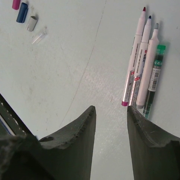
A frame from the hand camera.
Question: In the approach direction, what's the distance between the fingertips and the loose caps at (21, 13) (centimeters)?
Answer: 24.2 cm.

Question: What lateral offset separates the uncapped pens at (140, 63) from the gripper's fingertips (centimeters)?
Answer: Right by 3.9 cm.

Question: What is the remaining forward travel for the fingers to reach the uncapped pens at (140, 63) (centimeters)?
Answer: 7.9 cm.

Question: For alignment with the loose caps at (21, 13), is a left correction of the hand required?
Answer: Yep.

